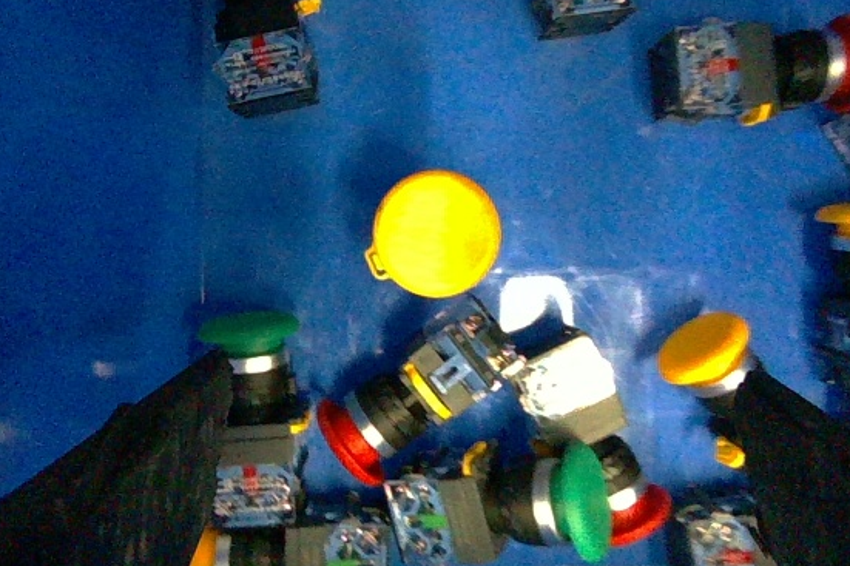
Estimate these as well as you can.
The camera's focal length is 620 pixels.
The separation between the fingertips and the red button at <395, 412> measures 5.0 inches.
The left/right gap between the gripper fingers and the yellow button at <437, 235> measures 0.2 inches left.
The forward distance from the fingertips along the tool axis to the orange-capped button at <704, 350> is 4.0 inches.
Depth-wise, along the approach, the yellow button at <437, 235> lies in front of the fingers by 3.2 inches.
The side offset from the fingertips to the orange-capped button at <704, 350> works out to 3.8 inches right.
